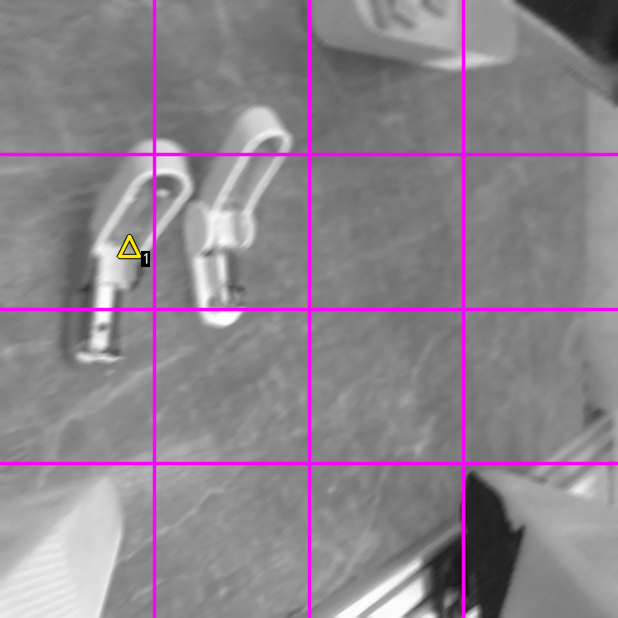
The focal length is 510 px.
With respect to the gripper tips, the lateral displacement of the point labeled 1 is 73 mm left.
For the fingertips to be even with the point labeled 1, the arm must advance 147 mm.
